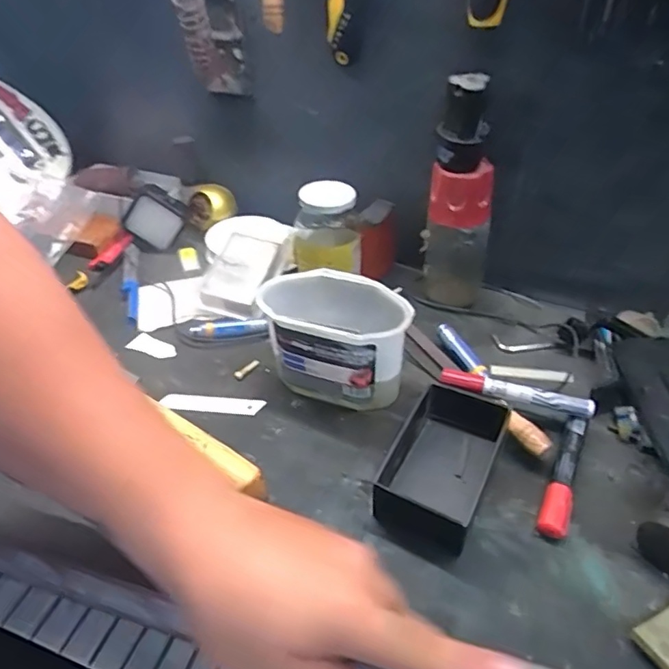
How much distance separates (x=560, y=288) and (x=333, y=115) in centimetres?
33.5

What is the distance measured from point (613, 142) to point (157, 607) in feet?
1.856

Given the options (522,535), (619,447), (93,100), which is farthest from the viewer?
(93,100)

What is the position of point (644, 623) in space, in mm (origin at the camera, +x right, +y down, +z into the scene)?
(204, 191, 355)

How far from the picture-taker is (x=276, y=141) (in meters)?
0.694

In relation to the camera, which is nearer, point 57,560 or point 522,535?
point 57,560

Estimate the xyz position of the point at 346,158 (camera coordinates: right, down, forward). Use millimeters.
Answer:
(15, -217, 671)

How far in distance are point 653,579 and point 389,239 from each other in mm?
467

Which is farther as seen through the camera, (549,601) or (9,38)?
(9,38)

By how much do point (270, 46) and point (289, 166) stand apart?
0.456ft

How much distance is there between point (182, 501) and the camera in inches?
10.90

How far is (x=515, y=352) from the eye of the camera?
587 millimetres

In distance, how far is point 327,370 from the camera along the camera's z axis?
0.500 m

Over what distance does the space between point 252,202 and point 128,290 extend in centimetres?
20.9

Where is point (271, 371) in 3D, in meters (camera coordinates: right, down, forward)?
(-0.067, 0.039, 0.575)

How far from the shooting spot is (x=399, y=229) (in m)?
0.701

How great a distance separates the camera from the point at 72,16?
2.368 ft

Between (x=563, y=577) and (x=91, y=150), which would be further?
(x=91, y=150)

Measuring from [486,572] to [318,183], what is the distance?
42.3 centimetres

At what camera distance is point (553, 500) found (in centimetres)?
41.9

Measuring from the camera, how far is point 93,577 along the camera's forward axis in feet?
1.069

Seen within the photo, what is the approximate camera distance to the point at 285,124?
0.674 meters

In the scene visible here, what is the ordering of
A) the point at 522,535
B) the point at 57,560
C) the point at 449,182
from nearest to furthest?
the point at 57,560 → the point at 522,535 → the point at 449,182
